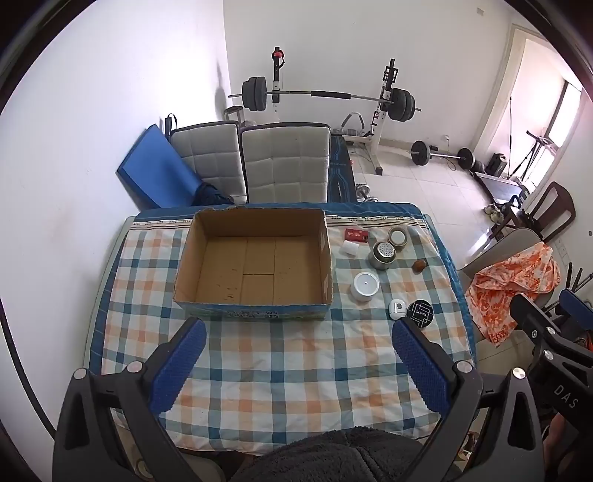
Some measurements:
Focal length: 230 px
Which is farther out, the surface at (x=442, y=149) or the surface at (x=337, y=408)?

The surface at (x=442, y=149).

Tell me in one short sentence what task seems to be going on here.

It looks like someone is about to use the grippers to pack the small items on the table into the open box.

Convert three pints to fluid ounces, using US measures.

48 US fluid ounces

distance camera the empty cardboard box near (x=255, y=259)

Around 60.2 cm.

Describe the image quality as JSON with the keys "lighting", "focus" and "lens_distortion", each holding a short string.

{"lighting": "bright indoor light", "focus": "mostly sharp", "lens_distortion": "strong wide-angle curve"}

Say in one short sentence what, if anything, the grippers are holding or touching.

The grippers are open and don't appear to be holding anything.

